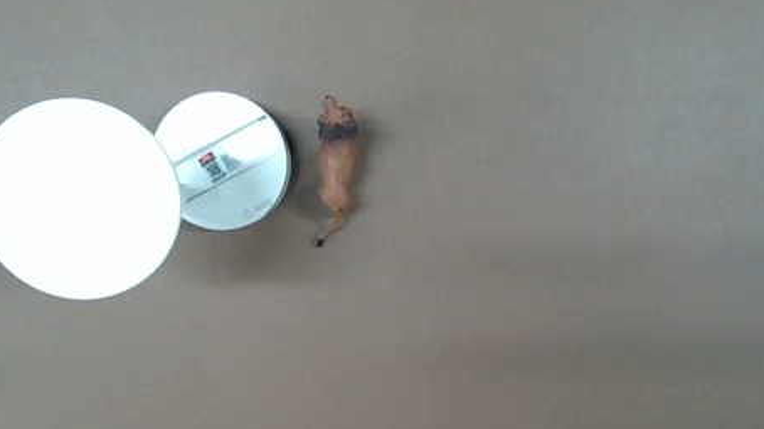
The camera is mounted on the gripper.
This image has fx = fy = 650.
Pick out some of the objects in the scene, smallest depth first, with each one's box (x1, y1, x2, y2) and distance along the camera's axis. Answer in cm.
1. brown animal figurine: [316, 94, 358, 247]; 52.0 cm
2. white round disc: [157, 91, 291, 230]; 57.2 cm

